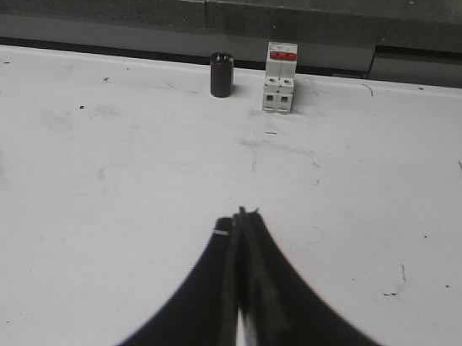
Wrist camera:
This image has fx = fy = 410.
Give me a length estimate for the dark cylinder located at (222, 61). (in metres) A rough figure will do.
approx. 0.06 m
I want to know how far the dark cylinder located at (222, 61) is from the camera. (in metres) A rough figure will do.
approx. 0.51 m
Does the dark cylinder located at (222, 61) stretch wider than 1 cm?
yes
